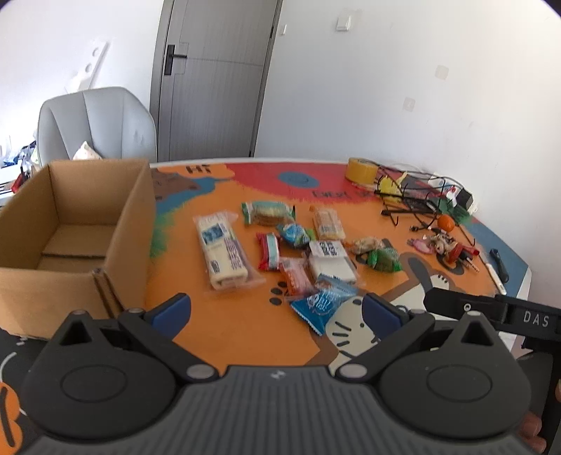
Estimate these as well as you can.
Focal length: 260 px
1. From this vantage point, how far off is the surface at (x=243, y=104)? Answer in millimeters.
1882 mm
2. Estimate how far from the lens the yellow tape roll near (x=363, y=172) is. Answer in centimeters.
61.5 cm
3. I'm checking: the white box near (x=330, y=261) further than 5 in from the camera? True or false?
true
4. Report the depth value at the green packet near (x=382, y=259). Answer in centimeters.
33.3 cm
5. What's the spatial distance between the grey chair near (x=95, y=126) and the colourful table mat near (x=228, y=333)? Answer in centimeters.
89.0 cm
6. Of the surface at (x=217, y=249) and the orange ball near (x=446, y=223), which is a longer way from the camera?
the orange ball near (x=446, y=223)
